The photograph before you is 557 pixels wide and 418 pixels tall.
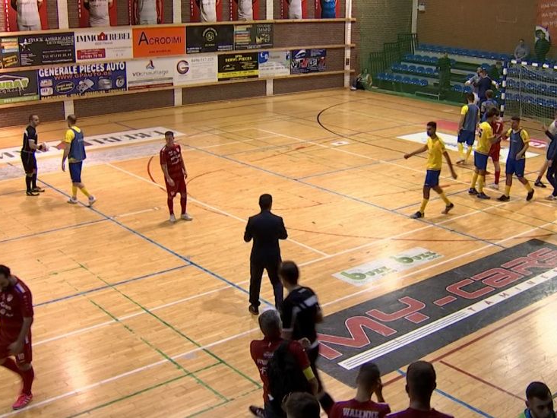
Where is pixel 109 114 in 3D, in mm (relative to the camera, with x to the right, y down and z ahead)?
(-5412, -3049, 25245)

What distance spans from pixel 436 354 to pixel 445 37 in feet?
81.8

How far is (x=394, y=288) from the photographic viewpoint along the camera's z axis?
11348mm

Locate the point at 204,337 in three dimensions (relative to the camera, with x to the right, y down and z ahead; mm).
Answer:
(-938, 1639, 9926)

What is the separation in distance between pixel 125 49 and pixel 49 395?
17969 mm

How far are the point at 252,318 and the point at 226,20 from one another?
18.7 meters

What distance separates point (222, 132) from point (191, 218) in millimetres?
8175

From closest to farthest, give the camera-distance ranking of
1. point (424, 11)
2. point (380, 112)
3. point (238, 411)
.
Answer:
point (238, 411), point (380, 112), point (424, 11)

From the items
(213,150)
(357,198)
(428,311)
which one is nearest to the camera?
(428,311)

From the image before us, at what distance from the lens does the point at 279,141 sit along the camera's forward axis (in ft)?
69.8

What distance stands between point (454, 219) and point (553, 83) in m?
12.5

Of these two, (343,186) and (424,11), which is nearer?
(343,186)

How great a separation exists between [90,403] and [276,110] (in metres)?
18.8

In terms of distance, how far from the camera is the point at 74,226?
1437cm

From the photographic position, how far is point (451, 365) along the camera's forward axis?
909 centimetres

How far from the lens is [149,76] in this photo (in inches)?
1013

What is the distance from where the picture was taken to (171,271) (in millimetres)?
12119

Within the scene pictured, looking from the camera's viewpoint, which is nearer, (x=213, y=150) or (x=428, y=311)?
(x=428, y=311)

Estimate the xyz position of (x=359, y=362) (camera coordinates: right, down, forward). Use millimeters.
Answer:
(971, 1831, 9115)

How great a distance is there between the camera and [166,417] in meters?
8.10

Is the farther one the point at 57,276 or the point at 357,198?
the point at 357,198

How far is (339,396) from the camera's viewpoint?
8.41m

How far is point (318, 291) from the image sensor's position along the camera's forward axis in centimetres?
1126
